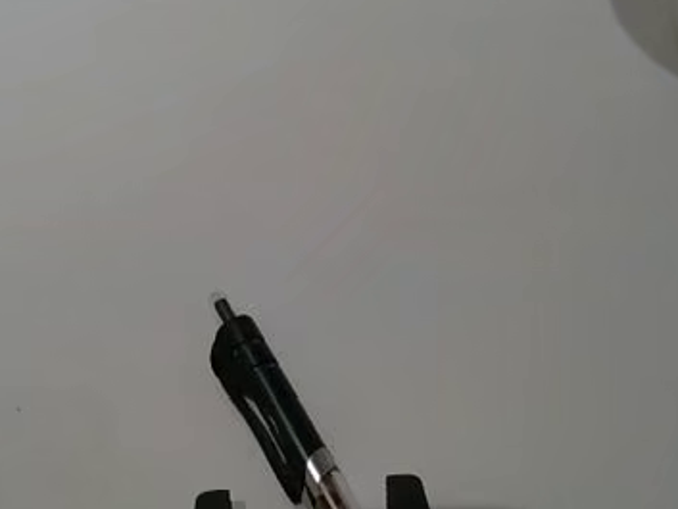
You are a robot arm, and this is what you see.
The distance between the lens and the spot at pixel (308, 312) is 20 centimeters.
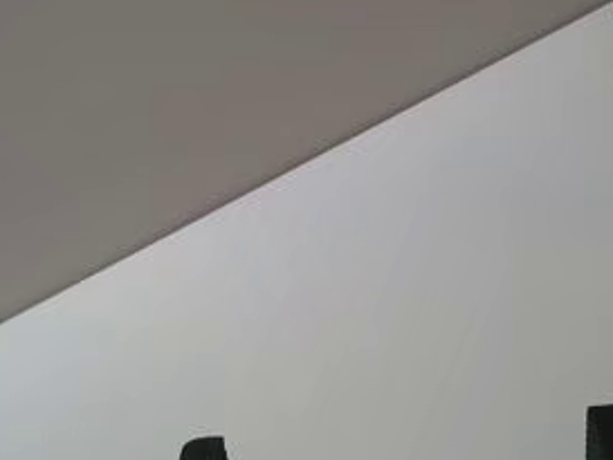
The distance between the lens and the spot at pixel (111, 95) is 41 centimeters.
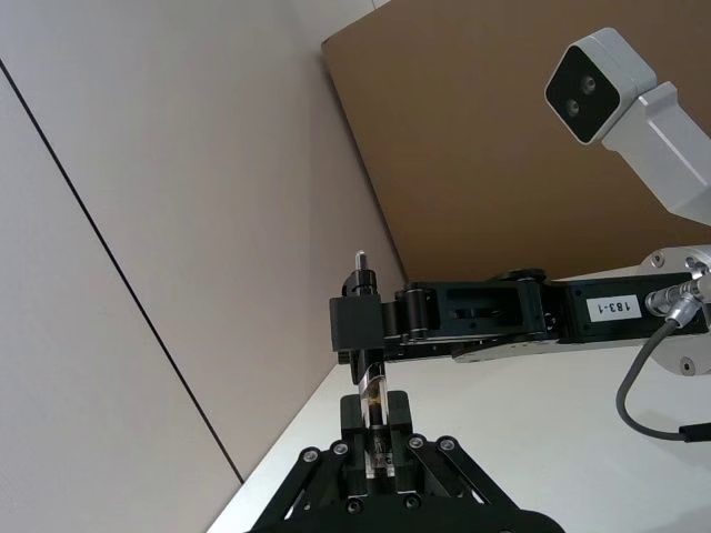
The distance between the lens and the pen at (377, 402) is 17 centimeters.
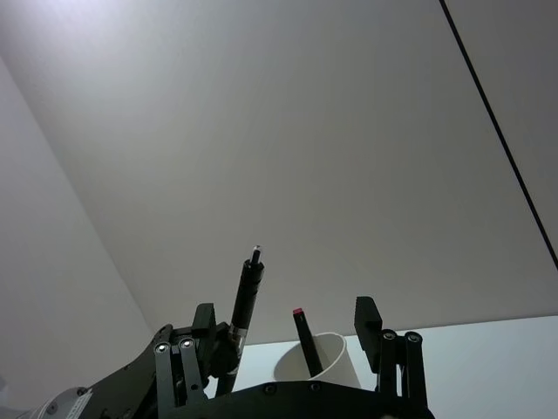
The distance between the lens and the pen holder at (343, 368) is 33 centimeters.
